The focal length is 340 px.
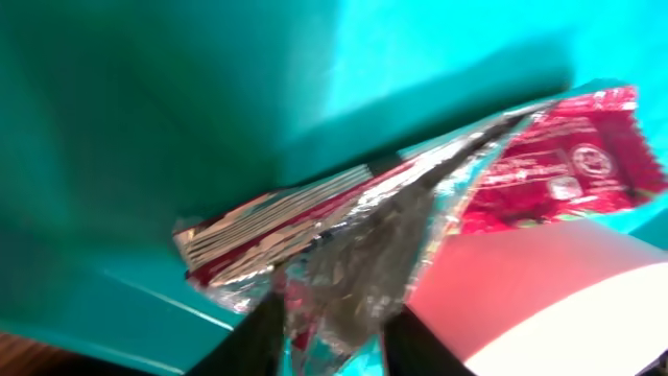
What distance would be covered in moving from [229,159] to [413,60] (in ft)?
0.183

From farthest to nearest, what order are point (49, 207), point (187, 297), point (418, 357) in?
1. point (187, 297)
2. point (49, 207)
3. point (418, 357)

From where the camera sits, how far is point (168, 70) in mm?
75

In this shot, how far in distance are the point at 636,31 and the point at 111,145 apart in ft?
0.506

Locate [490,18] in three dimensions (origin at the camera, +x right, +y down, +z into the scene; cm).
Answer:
(4.1, -4.5, 8.9)

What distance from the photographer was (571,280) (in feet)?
0.288

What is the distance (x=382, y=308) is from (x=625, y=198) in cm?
6.5

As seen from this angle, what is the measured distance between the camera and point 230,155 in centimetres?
9.0

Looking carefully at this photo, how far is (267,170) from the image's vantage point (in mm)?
96

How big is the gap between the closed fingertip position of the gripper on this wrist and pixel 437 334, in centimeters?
3.1

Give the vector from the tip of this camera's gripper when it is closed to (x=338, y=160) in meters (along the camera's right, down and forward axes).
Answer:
(0.002, -0.042, 0.005)

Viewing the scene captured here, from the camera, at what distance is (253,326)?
7.2cm

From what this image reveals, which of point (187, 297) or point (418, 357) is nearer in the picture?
point (418, 357)

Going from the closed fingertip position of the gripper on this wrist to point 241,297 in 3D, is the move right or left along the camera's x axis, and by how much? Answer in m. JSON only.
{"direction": "left", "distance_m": 0.025}

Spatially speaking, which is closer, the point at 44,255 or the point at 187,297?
the point at 44,255

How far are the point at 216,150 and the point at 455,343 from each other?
0.082m

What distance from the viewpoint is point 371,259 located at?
8.7cm

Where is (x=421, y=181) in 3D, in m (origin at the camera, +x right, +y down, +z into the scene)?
(0.023, -0.002, 0.090)

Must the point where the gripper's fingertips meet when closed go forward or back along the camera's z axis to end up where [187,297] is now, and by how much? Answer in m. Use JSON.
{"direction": "forward", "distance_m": 0.019}

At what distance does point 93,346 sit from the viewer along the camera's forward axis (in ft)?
0.318

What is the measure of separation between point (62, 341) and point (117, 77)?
7.4cm

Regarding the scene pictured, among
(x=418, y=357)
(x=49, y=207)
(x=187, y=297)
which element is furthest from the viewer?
(x=187, y=297)

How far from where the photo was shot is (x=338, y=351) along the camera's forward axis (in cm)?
8.2

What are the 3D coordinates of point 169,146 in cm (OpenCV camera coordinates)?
(-4.1, -1.1, 8.4)

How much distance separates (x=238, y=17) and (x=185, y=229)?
0.059m

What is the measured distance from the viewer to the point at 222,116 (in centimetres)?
8.4
